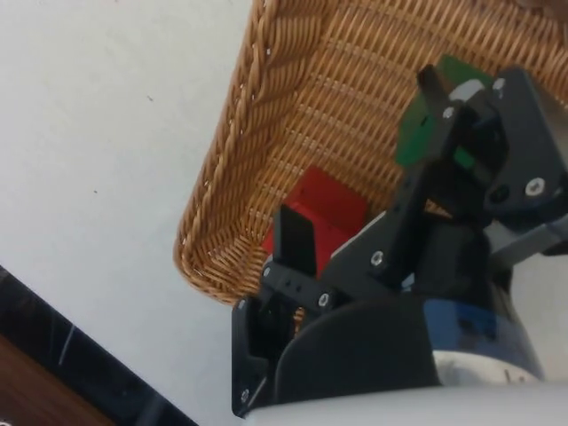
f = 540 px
Between the point at 98,32 and the point at 11,156, the one more in the foreground is the point at 98,32.
In the comparison between the point at 441,29 and the point at 90,27, the closer to the camera is the point at 441,29.
The picture puts the point at 187,84 at a depth of 39 cm.
Seen from the camera, the red block at pixel 323,207 lies at a depth of 35 cm.
The point at 112,48 lies at roughly 38 cm from the camera.
Looking through the camera, the basket at pixel 231,177 is about 37 cm away.
From where the picture was taken, the point at 177,386 is about 61 cm away.
